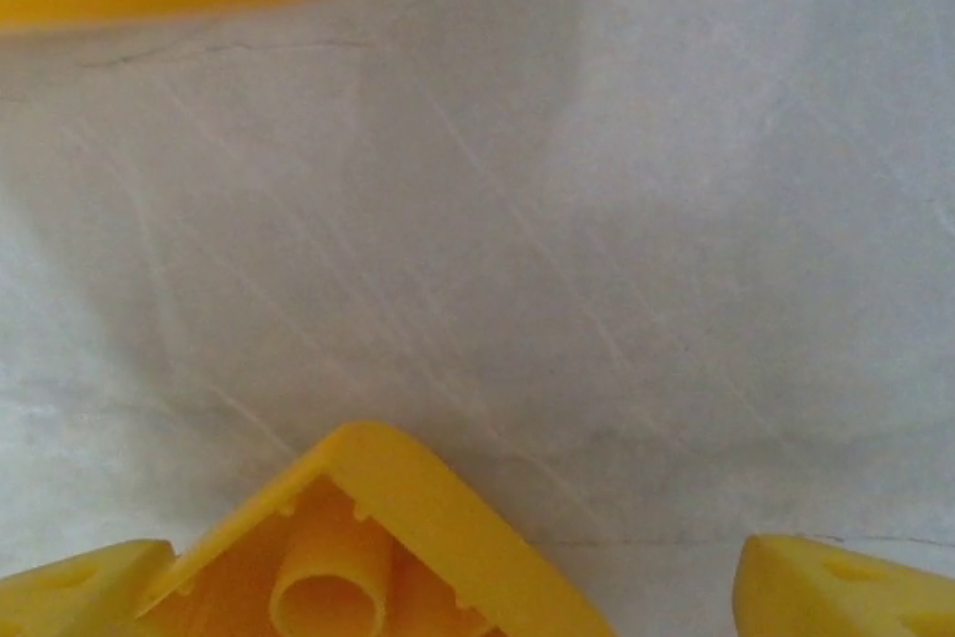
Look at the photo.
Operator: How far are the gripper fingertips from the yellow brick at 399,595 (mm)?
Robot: Straight-line range from the fingertips to the yellow brick at 399,595: 12 millimetres.
